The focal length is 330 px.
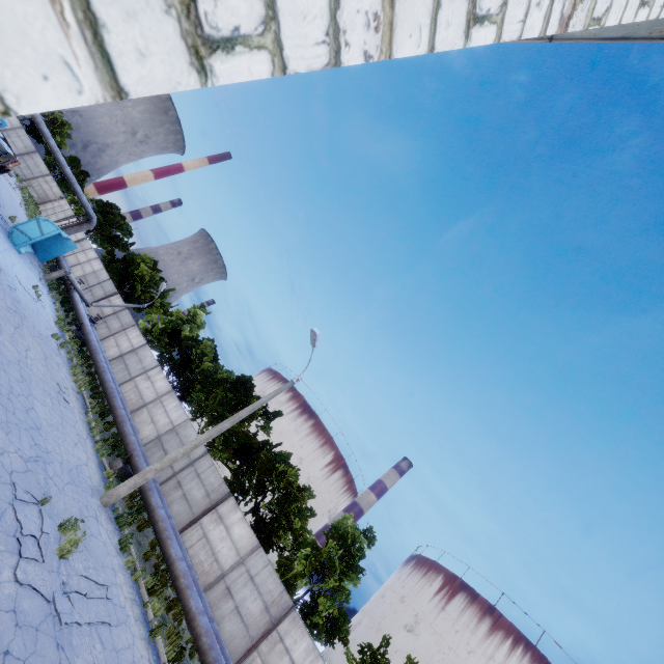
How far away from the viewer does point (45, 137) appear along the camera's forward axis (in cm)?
2581

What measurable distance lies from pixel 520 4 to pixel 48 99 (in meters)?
2.08

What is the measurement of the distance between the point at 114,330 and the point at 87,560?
2173 centimetres

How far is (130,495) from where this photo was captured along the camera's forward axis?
1548cm

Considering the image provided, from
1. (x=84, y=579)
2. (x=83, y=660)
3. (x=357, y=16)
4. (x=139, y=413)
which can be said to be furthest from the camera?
(x=139, y=413)

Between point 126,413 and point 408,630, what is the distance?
2912 inches

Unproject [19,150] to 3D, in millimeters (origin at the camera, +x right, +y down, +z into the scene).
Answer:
(-41515, -24028, 44062)

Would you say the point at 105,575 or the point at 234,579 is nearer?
the point at 105,575

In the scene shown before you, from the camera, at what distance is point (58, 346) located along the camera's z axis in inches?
712

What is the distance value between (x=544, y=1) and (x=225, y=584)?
18700 mm

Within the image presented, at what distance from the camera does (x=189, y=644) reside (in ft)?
41.3

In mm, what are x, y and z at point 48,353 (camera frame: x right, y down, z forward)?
(-13728, 1029, 16062)

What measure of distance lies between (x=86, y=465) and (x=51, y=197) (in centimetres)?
5345

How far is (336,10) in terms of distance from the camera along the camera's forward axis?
1114 millimetres

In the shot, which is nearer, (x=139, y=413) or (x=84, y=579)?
(x=84, y=579)

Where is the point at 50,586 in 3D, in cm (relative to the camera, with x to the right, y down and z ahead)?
(-612, 554, 722)

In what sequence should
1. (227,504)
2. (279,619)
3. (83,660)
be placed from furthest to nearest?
(227,504)
(279,619)
(83,660)

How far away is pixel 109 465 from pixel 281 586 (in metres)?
9.45

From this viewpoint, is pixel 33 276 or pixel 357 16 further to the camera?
pixel 33 276

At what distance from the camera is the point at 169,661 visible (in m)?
10.4

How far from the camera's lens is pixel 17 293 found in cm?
1670

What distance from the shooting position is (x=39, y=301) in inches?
781

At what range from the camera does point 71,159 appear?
5072cm
